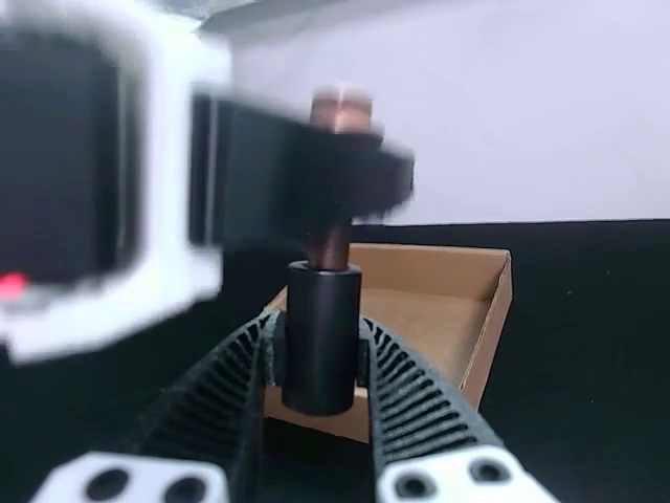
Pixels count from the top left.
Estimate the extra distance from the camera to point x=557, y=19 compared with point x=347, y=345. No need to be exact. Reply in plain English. How much farther point x=557, y=19 is than point x=347, y=345 from the camera: 29 centimeters.
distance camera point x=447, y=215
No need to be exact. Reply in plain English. Point x=447, y=215 sits 55 centimeters from the camera.
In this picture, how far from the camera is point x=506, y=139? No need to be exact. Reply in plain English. The distance between the lens and point x=506, y=139 is 48 centimeters.
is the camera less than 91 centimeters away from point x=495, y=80 Yes.
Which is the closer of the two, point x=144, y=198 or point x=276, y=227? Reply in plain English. Looking at point x=144, y=198 and point x=276, y=227, what sits nearer the lens is point x=144, y=198.
